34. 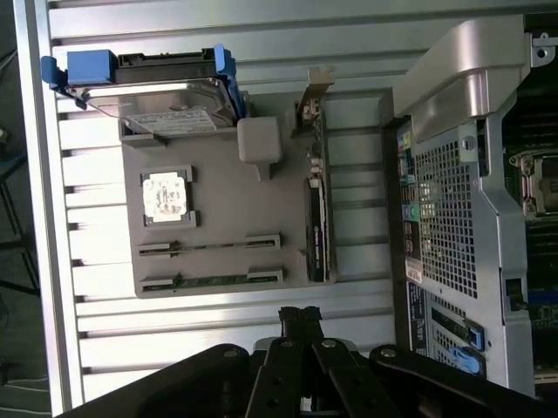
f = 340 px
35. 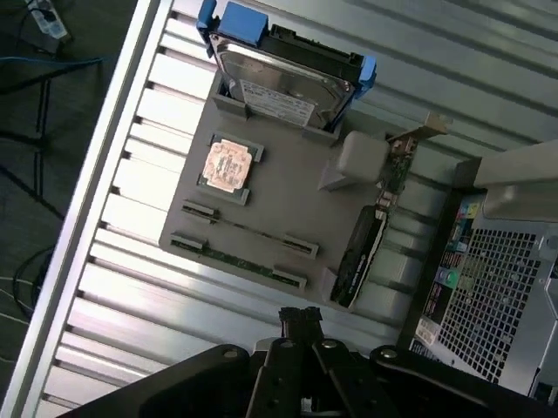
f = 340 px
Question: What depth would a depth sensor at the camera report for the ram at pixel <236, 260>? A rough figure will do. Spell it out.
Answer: thirty-five centimetres

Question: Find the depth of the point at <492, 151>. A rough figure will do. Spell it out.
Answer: thirty-eight centimetres

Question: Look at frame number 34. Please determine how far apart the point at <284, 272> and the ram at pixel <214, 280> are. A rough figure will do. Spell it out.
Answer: seven centimetres

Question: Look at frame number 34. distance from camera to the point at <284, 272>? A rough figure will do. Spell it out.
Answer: thirty-six centimetres

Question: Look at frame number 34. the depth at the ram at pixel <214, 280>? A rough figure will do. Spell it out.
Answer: thirty-five centimetres

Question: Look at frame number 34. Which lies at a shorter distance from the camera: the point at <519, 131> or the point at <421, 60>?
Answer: the point at <421, 60>

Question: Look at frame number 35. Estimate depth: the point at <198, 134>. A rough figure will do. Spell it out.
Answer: thirty-six centimetres

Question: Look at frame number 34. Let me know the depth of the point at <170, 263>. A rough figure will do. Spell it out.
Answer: thirty-six centimetres

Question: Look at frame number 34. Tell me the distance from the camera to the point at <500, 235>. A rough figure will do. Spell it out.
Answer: twenty centimetres

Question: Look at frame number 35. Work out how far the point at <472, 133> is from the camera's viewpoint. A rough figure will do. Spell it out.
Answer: thirty-seven centimetres

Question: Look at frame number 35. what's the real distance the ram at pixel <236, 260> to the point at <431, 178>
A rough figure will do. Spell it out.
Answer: twenty-three centimetres

